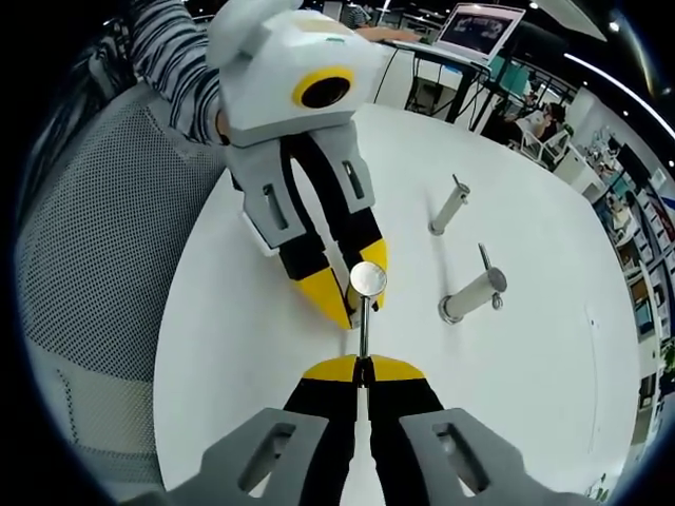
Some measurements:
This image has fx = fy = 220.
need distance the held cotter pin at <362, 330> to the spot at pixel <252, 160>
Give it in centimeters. 11.0 cm
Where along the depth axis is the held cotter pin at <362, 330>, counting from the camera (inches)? 4.7 in
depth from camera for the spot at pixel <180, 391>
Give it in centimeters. 11.0 cm
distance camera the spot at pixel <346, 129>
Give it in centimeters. 12.7 cm
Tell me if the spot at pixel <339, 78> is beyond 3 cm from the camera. Yes
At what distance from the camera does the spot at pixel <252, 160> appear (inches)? 4.0 in
